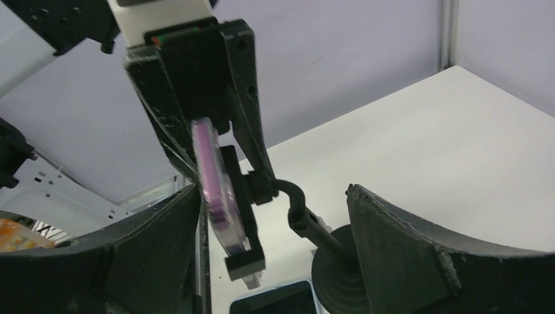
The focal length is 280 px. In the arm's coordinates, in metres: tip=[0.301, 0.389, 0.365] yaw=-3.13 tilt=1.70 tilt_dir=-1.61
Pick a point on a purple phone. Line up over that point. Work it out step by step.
Purple phone: at (218, 195)
Where the gripper would land: below the image
Offset right in the image ≈ -0.021 m
Offset up in the image ≈ -0.012 m, after correcting for the viewing angle (in raw pixels, the point is above the landing spot)
Image right, in the arm's axes = (cos(yaw), sin(yaw)) = (cos(-3.13), sin(-3.13)) = (-1.000, -0.012)
Image up, in the arm's axes = (-sin(yaw), cos(yaw)) = (0.012, -1.000)
Move = offset right * image right + offset up * image up = -0.021 * (-1.000, -0.012) + (-0.012) * (0.012, -1.000) = (0.021, 0.012) m
Target = tip + move = (0.301, 0.389) + (0.021, 0.012) = (0.322, 0.401) m
Distance to move = sqrt(0.021^2 + 0.012^2) = 0.024 m
Lined up before the move (within 0.02 m)? 0.024 >= 0.02, so no
